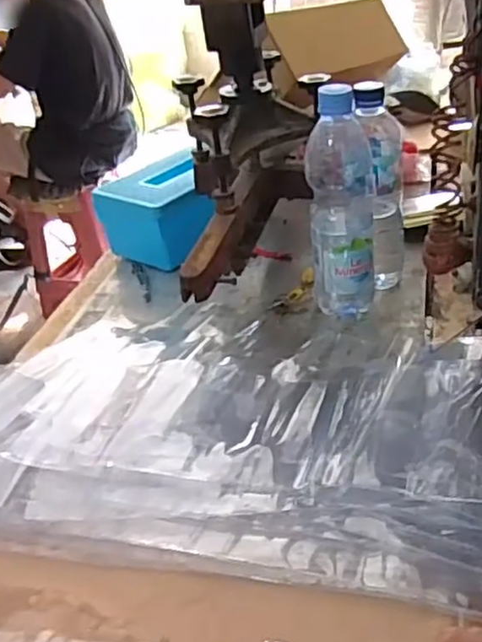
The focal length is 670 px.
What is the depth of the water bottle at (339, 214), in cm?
68.6
